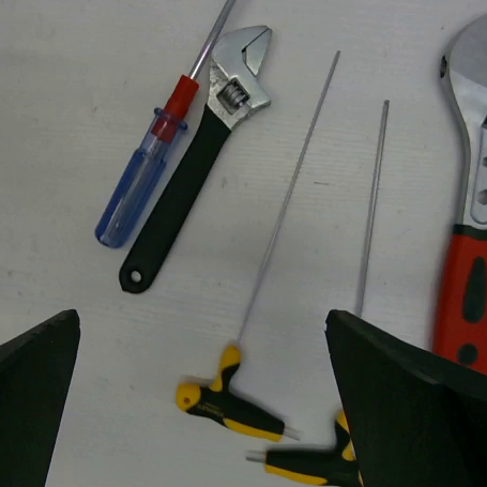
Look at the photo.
**Question:** Explaining to a person looking back at the camera: is the black wrench seen at <186, 180> on their left or right relative to the red-handled wrench seen at <480, 244>?
**Answer:** right

**Question:** Looking from the camera, should the label 'the black wrench seen at <186, 180> is on the left of the red-handled wrench seen at <480, 244>' be rejected?
**Answer:** no

